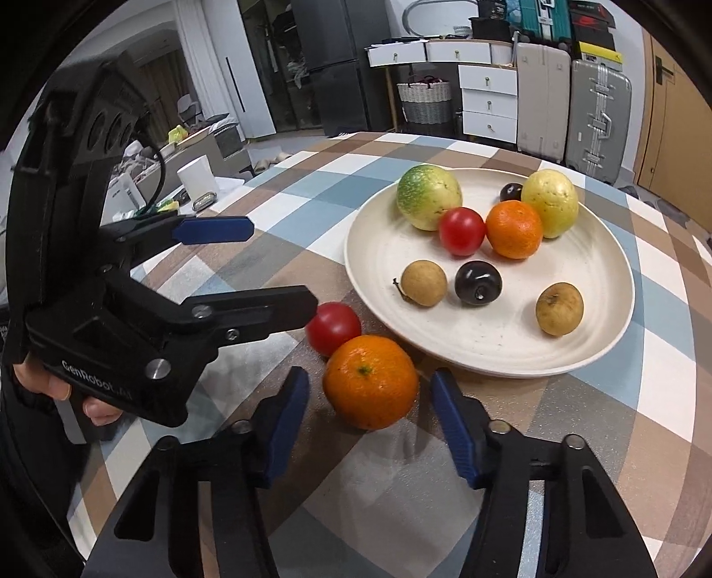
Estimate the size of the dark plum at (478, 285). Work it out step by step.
Real size ~ 2.6 cm
Edge pixels: (478, 260), (478, 307)
Size in pixels = 307 - 260 = 47 px
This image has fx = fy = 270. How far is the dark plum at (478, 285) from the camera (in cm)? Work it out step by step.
Distance = focal length * real size / size in pixels = 270 * 2.6 / 47 = 14.9 cm
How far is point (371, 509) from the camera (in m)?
0.097
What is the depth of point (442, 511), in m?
0.091
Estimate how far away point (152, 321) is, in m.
0.073
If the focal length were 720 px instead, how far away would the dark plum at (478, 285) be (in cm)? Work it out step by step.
Distance = focal length * real size / size in pixels = 720 * 2.6 / 47 = 39.8 cm
